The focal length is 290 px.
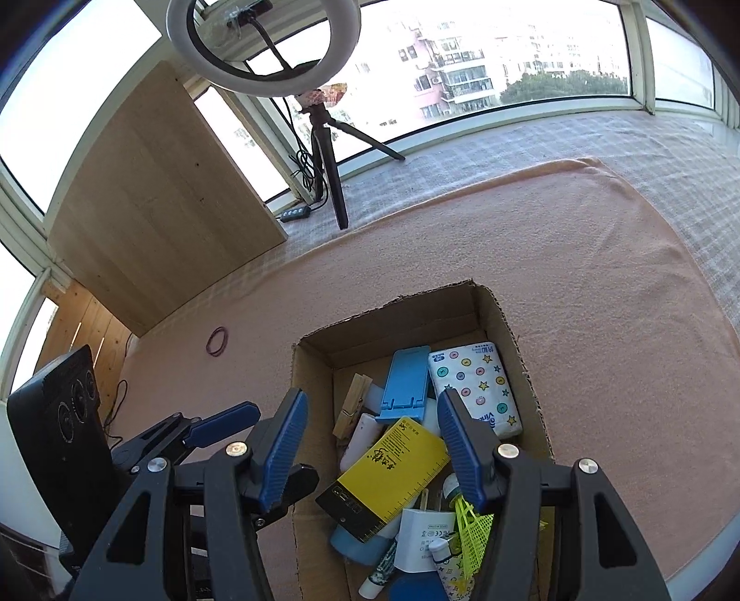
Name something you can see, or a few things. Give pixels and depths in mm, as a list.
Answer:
- checked grey cloth (578, 139): 324 mm

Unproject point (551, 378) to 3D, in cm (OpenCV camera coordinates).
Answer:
(14.9, 4.8, 19.8)

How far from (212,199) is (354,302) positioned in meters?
0.312

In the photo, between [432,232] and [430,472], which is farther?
[432,232]

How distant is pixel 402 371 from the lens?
0.237m

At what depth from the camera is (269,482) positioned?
67mm

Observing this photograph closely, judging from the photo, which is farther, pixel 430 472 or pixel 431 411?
pixel 431 411

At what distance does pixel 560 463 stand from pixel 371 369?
0.189m

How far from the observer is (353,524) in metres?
0.164

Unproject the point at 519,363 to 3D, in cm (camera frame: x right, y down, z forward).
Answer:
(9.3, 2.6, 16.1)

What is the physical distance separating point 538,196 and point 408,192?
19.5 centimetres

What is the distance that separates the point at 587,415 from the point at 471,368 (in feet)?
0.363

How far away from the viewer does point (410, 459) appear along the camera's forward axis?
7.18 inches

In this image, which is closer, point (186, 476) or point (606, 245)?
point (186, 476)

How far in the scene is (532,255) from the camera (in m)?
0.261

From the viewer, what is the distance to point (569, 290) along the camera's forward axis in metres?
0.226

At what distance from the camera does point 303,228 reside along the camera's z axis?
467 mm

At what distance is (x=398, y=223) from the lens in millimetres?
366
